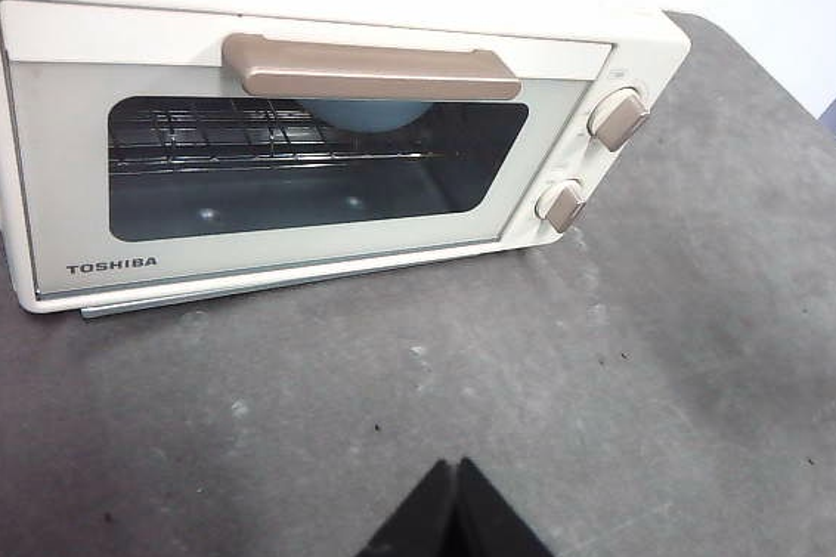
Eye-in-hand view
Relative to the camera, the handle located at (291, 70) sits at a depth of 27 cm.
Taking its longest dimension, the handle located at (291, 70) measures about 14 cm.
